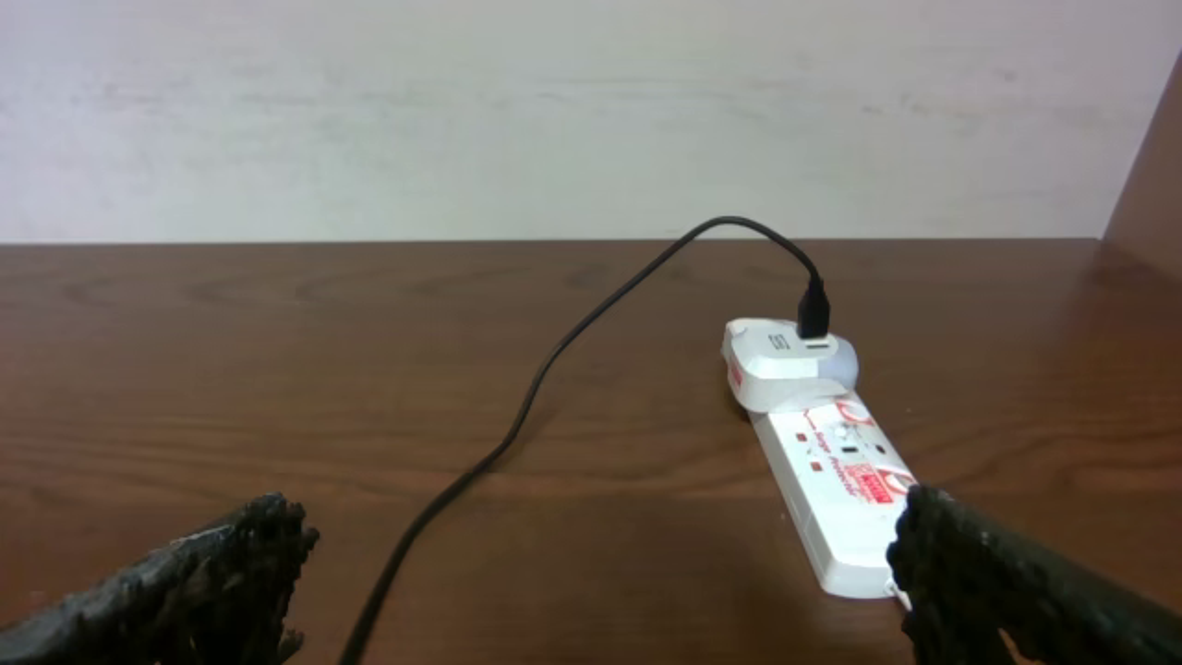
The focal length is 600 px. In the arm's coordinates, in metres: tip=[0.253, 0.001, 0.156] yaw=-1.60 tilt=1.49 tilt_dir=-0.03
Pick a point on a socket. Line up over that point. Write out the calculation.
Socket: at (835, 475)
Where the gripper would land: below the picture
Error right in the picture ≈ 0.120 m
Error up in the picture ≈ 0.160 m
Picture right, in the arm's axes = (cos(yaw), sin(yaw)) = (cos(-1.60), sin(-1.60)) = (-0.029, -1.000)
Picture up, in the arm's axes = (-sin(yaw), cos(yaw)) = (1.000, -0.029)
Move = error right × picture right + error up × picture up = 0.120 × (-0.029, -1.000) + 0.160 × (1.000, -0.029) = (0.157, -0.125) m
New position = tip + move = (0.253, 0.001) + (0.157, -0.125) = (0.410, -0.124) m
Length of the move = √(0.157² + (-0.125)²) = 0.201 m
Lined up to begin with (within 0.02 m)? 0.201 ≥ 0.02, so no
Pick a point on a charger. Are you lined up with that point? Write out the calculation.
Charger: at (813, 311)
Where the gripper would land: below the picture
Error right in the picture ≈ 0.127 m
Error up in the picture ≈ 0.241 m
Picture right, in the arm's axes = (cos(yaw), sin(yaw)) = (cos(-1.60), sin(-1.60)) = (-0.029, -1.000)
Picture up, in the arm's axes = (-sin(yaw), cos(yaw)) = (1.000, -0.029)
Move = error right × picture right + error up × picture up = 0.127 × (-0.029, -1.000) + 0.241 × (1.000, -0.029) = (0.237, -0.134) m
New position = tip + move = (0.253, 0.001) + (0.237, -0.134) = (0.490, -0.133) m
Length of the move = √(0.237² + (-0.134)²) = 0.272 m
Lined up (within 0.02 m)? 0.272 ≥ 0.02, so no
